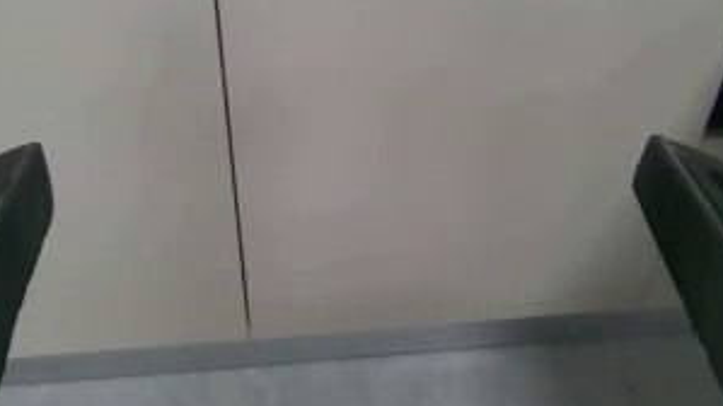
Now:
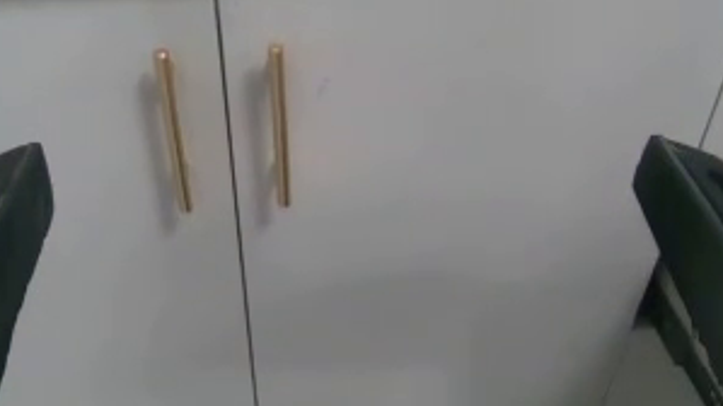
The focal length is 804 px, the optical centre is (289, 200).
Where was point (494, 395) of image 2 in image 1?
[529, 236]
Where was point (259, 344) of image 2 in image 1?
[243, 146]
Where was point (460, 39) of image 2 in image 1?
out of view
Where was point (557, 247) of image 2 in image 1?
[617, 5]
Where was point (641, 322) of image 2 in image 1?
[713, 129]
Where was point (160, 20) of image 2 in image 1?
out of view
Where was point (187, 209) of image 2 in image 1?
out of view
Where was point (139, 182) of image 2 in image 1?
out of view
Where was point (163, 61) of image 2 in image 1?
out of view
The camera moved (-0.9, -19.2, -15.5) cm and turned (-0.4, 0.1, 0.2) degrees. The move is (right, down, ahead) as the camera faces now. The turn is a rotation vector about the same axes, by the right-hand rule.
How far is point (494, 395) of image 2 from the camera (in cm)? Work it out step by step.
Match in image 1: (529, 236)
Lens distortion: small
Without the rotation = (529, 236) rotated by (0.4, -0.1, -0.2) degrees = (528, 230)
Parallax in y = 230 - 395 = -165 px
Pixels from centre = 230 - 200 = 30 px
Depth = (focal length · move down - pixels from centre · move ahead) / parallax = (804 · (-19.2) - 30 · (-15.5)) / (-165) = (-15436.8 - (-465)) / (-165) = -14971.8 / (-165) = 90.7 cm
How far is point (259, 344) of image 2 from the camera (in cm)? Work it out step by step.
Match in image 1: (243, 146)
Lens distortion: small
Without the rotation = (243, 146) rotated by (0.4, -0.1, -0.2) degrees = (241, 141)
Parallax in y = 141 - 344 = -203 px
Pixels from centre = 141 - 200 = -59 px
Depth = (focal length · move down - pixels from centre · move ahead) / parallax = (804 · (-19.2) - (-59) · (-15.5)) / (-203) = (-15436.8 - 914.5) / (-203) = -16351.3 / (-203) = 80.5 cm
